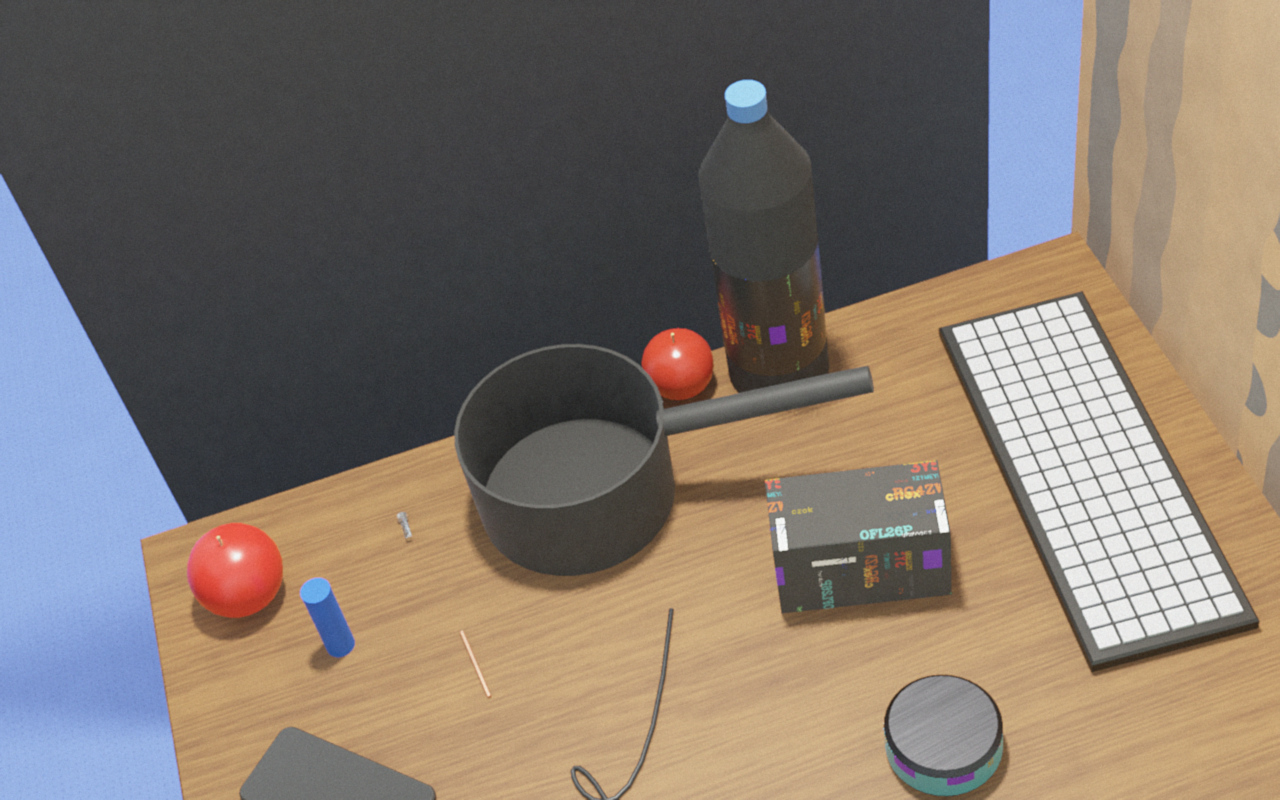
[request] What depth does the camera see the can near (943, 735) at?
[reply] 1.33 m.
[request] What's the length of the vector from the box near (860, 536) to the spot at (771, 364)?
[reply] 0.22 m.
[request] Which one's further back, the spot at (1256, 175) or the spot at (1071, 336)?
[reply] The spot at (1071, 336).
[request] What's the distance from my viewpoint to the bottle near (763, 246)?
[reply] 1.45 m.
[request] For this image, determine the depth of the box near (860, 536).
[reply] 1.39 m.
